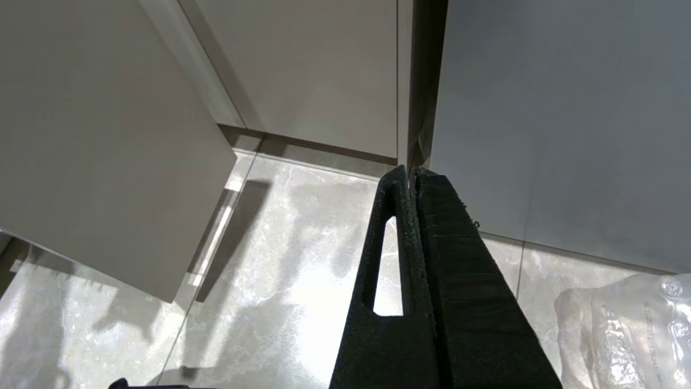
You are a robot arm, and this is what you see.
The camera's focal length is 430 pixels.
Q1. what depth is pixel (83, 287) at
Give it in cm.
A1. 80.6

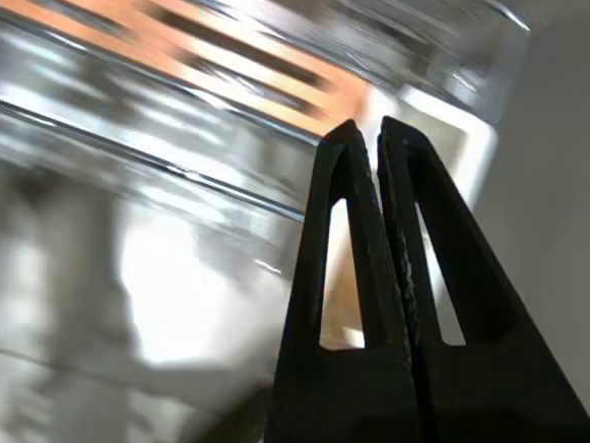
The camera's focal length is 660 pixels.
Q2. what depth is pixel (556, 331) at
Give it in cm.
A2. 38.0

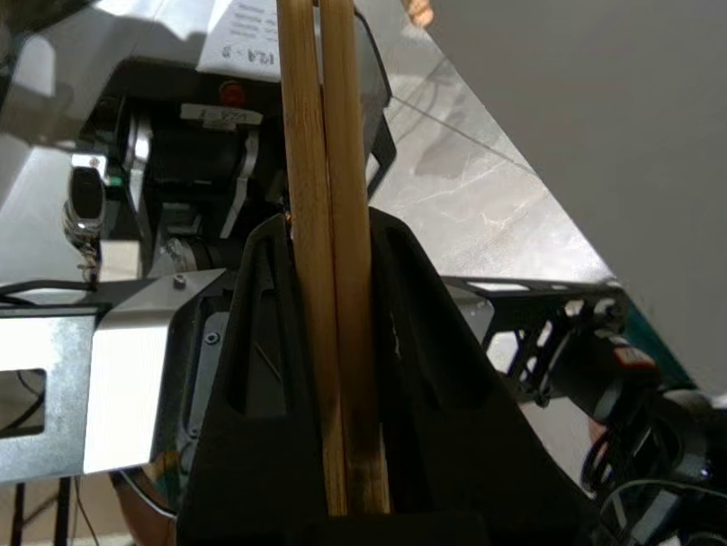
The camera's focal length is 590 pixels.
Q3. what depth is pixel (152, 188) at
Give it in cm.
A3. 74.8

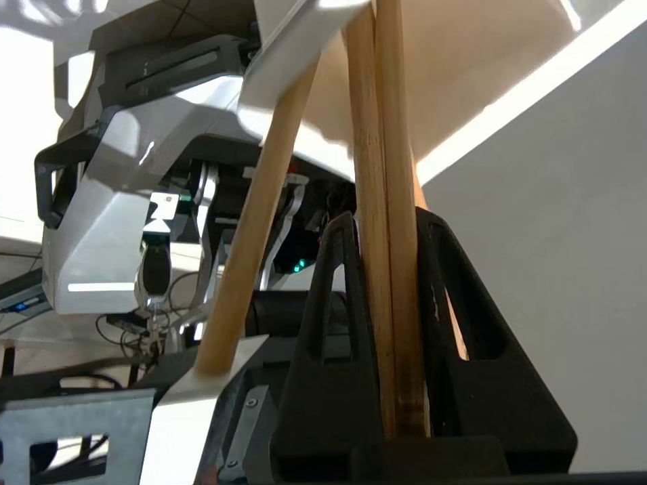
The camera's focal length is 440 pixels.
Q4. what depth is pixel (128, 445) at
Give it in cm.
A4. 37.6

